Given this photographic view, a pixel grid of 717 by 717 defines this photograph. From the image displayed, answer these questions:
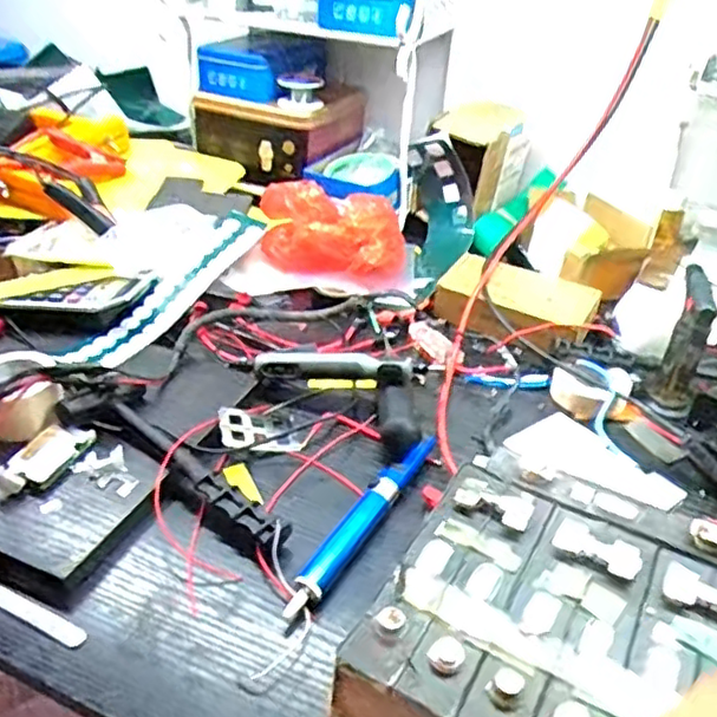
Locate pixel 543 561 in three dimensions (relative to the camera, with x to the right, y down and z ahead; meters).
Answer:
(0.094, 0.103, 0.360)

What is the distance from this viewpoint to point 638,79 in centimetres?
82.0

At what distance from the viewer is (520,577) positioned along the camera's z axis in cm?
35.2

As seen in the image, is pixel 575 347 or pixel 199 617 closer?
pixel 199 617

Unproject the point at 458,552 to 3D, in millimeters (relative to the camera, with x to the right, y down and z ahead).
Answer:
(51, 99, 361)

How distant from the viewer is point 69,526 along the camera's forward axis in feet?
1.538

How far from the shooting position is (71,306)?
0.649 metres

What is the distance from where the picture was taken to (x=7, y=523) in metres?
0.476

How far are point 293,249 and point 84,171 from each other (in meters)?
0.259

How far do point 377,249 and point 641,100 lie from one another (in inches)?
15.15

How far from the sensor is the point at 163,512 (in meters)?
0.507

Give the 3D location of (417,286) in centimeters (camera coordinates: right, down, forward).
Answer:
(6.5, -8.0, 78.2)

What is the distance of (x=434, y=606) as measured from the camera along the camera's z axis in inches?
13.00

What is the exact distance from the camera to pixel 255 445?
55.7cm

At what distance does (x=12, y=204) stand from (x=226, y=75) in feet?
0.962

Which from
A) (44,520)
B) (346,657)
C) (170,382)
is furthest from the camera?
(170,382)

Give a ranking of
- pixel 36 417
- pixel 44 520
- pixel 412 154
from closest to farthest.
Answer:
pixel 44 520, pixel 36 417, pixel 412 154

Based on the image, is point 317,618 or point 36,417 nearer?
point 317,618

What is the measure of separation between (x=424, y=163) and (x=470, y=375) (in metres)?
0.333

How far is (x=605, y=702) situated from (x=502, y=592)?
6.4cm

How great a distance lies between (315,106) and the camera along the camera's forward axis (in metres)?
0.860

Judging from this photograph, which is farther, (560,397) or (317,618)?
(560,397)

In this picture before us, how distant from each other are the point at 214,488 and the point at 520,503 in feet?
0.731
